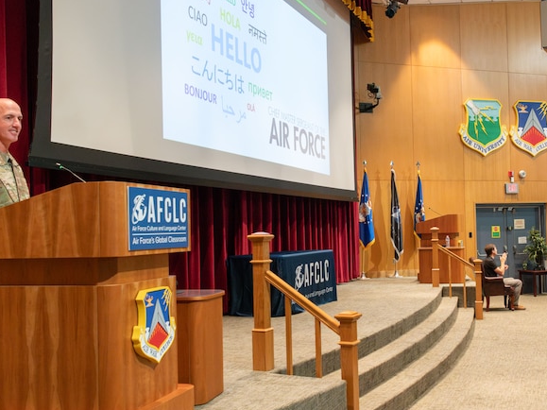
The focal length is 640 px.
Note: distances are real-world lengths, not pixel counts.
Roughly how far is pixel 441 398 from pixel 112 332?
3535 millimetres

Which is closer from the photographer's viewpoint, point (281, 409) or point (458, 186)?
point (281, 409)

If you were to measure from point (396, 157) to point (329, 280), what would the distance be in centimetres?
567

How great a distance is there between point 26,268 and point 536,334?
6.89 metres

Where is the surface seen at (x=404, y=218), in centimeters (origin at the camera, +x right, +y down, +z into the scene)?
(246, 26, 1187)

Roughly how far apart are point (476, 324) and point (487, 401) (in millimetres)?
4056

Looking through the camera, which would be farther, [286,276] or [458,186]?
[458,186]

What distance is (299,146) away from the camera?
7.55m

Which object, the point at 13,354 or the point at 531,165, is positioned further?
the point at 531,165

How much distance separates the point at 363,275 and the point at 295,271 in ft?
18.1

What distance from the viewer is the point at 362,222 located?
1106 centimetres

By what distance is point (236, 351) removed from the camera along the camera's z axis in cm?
426

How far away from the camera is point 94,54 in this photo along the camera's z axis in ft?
14.2

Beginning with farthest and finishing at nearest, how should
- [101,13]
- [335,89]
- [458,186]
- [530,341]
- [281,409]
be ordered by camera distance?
[458,186] → [335,89] → [530,341] → [101,13] → [281,409]

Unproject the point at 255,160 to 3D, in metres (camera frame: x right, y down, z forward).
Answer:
(-0.17, -0.44, 6.35)

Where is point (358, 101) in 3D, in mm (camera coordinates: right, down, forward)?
(1552, -1876, 11625)

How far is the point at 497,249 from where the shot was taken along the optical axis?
12615mm

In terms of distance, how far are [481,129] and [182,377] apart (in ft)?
35.4

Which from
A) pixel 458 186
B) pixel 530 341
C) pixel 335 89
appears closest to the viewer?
pixel 530 341

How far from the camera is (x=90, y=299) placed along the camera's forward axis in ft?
7.13

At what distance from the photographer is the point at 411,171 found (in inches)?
474

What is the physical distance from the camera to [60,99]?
404cm

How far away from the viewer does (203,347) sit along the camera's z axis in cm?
287
